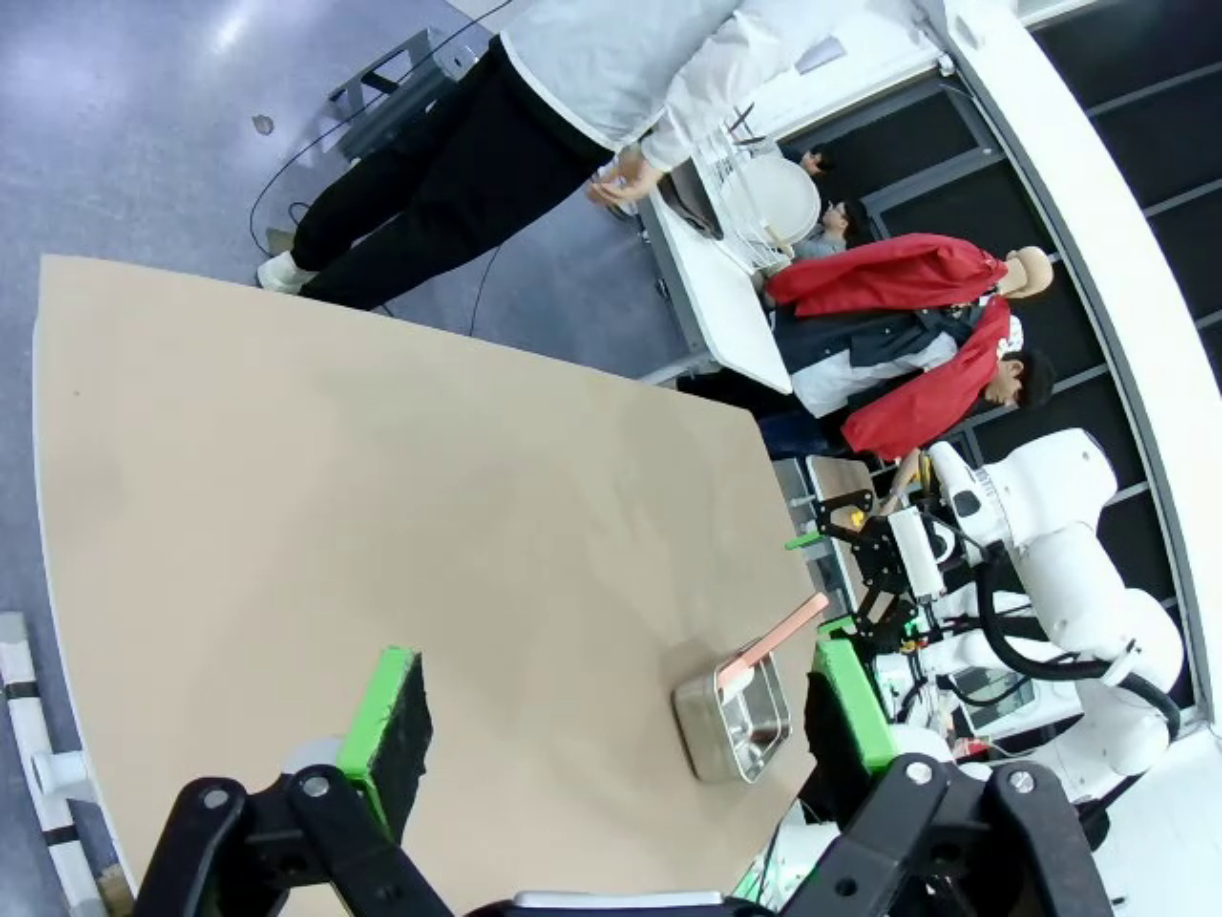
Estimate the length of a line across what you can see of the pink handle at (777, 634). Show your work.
Actual size ~ 13.8 cm
Endpoints: (718, 683), (825, 596)
Size in pixels = sqrt((825 - 718)**2 + (683 - 596)**2) = 138 px
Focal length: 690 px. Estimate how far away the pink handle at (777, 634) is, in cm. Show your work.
Distance from the camera = focal length * actual size / size in pixels = 690 * 13.8 / 138 = 69.0 cm
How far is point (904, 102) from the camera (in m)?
4.085
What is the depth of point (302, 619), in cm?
36.0
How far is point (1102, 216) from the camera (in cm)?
338.3
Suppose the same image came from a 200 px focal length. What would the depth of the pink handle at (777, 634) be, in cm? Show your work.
Distance from the camera = focal length * actual size / size in pixels = 200 * 13.8 / 138 = 20.0 cm
